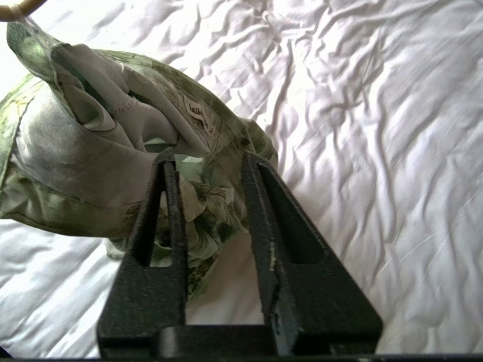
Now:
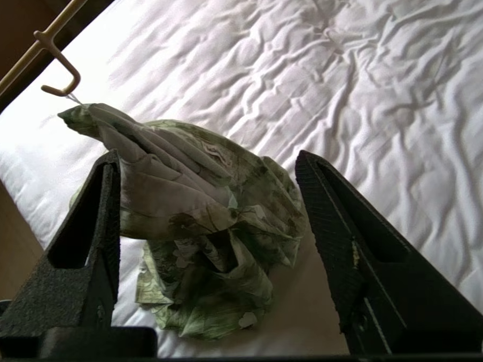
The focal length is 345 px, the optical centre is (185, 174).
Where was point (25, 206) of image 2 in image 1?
out of view
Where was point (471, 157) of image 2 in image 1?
[389, 158]
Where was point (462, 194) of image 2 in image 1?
[381, 193]
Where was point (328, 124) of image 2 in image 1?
[268, 120]
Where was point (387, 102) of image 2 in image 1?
[323, 101]
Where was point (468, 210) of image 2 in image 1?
[384, 208]
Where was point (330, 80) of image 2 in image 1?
[270, 71]
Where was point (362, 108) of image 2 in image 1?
[300, 105]
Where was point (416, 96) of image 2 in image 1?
[347, 96]
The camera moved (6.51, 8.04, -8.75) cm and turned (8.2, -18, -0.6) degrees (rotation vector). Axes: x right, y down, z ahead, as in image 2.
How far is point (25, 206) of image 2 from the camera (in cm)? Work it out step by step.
Same point in image 1: out of view, so can't triangulate
Estimated depth: about 74.7 cm
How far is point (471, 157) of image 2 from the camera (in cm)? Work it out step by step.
Same point in image 1: (389, 158)
Lens distortion: too large to triangulate
Estimated depth: about 54.2 cm
